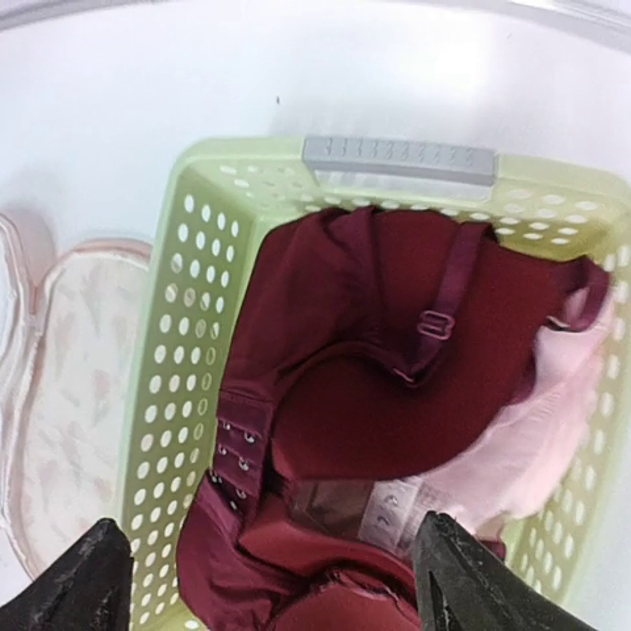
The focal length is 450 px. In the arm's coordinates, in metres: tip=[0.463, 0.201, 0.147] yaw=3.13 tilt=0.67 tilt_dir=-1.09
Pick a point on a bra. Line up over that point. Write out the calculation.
Bra: at (387, 380)
Going straight down, the gripper lands at: (344, 473)
Gap right in the picture: about 0.014 m
Gap up in the picture: about 0.034 m
Picture right, in the arm's axes = (cos(yaw), sin(yaw)) = (cos(3.13), sin(3.13)) = (-1.000, 0.012)
Picture up, in the arm's axes = (-sin(yaw), cos(yaw)) = (-0.012, -1.000)
Move = gap right * picture right + gap up * picture up = 0.014 * (-1.000, 0.012) + 0.034 * (-0.012, -1.000) = (-0.014, -0.034) m
Target = tip + move = (0.463, 0.201) + (-0.014, -0.034) = (0.449, 0.167) m
Length of the move = sqrt((-0.014)^2 + (-0.034)^2) = 0.037 m
Already lined up (within 0.02 m)? 0.037 >= 0.02, so no
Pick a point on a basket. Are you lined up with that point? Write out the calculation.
Basket: at (175, 343)
Going straight down, the gripper lands at: (344, 473)
Gap right in the picture: about -0.088 m
Gap up in the picture: about 0.054 m
Picture right, in the arm's axes = (cos(yaw), sin(yaw)) = (cos(3.13), sin(3.13)) = (-1.000, 0.012)
Picture up, in the arm's axes = (-sin(yaw), cos(yaw)) = (-0.012, -1.000)
Move = gap right * picture right + gap up * picture up = -0.088 * (-1.000, 0.012) + 0.054 * (-0.012, -1.000) = (0.087, -0.055) m
Target = tip + move = (0.463, 0.201) + (0.087, -0.055) = (0.550, 0.146) m
Length of the move = sqrt(0.087^2 + (-0.055)^2) = 0.103 m
Lined up (within 0.02 m)? 0.103 >= 0.02, so no
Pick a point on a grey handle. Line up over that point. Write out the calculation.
Grey handle: at (398, 159)
Going straight down, the gripper lands at: (344, 473)
Gap right in the picture: about 0.027 m
Gap up in the picture: about 0.119 m
Picture right, in the arm's axes = (cos(yaw), sin(yaw)) = (cos(3.13), sin(3.13)) = (-1.000, 0.012)
Picture up, in the arm's axes = (-sin(yaw), cos(yaw)) = (-0.012, -1.000)
Move = gap right * picture right + gap up * picture up = 0.027 * (-1.000, 0.012) + 0.119 * (-0.012, -1.000) = (-0.028, -0.119) m
Target = tip + move = (0.463, 0.201) + (-0.028, -0.119) = (0.435, 0.082) m
Length of the move = sqrt((-0.028)^2 + (-0.119)^2) = 0.122 m
Already lined up (within 0.02 m)? 0.122 >= 0.02, so no
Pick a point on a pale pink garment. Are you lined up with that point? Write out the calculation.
Pale pink garment: at (544, 421)
Going straight down, the gripper lands at: (344, 473)
Gap right in the picture: about 0.083 m
Gap up in the picture: about 0.013 m
Picture right, in the arm's axes = (cos(yaw), sin(yaw)) = (cos(3.13), sin(3.13)) = (-1.000, 0.012)
Picture up, in the arm's axes = (-sin(yaw), cos(yaw)) = (-0.012, -1.000)
Move = gap right * picture right + gap up * picture up = 0.083 * (-1.000, 0.012) + 0.013 * (-0.012, -1.000) = (-0.083, -0.012) m
Target = tip + move = (0.463, 0.201) + (-0.083, -0.012) = (0.380, 0.189) m
Length of the move = sqrt((-0.083)^2 + (-0.012)^2) = 0.084 m
Lined up (within 0.02 m)? 0.084 >= 0.02, so no
